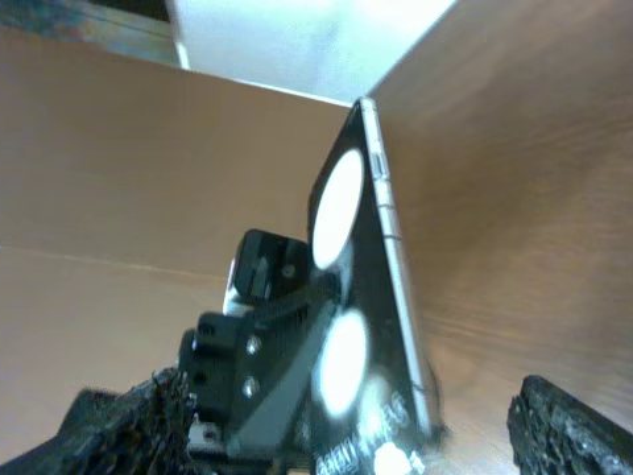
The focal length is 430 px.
Question: What's the camera's distance to the phone at pixel (x=376, y=420)? (Unit: centimetres) Number only.
Answer: 12.2

Question: Exercise: find the lateral displacement from the fingertips to the phone at pixel (x=376, y=420). (Unit: centimetres) Number only. Use signs: + is right.
Answer: 0.6

